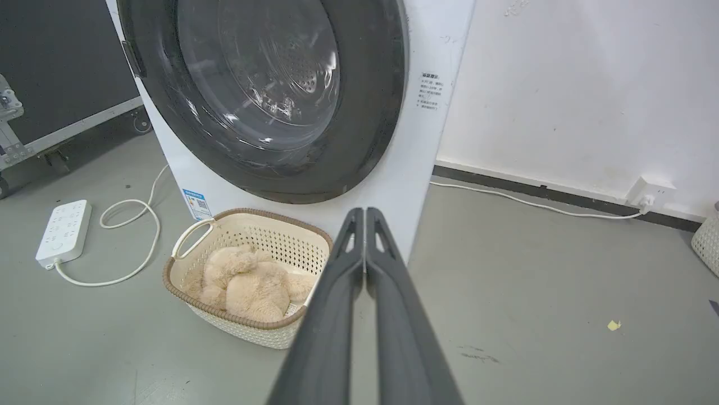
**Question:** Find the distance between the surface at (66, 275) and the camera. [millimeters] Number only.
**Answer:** 660

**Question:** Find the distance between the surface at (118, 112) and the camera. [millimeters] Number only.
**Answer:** 1085

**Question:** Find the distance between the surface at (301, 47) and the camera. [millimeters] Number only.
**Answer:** 439

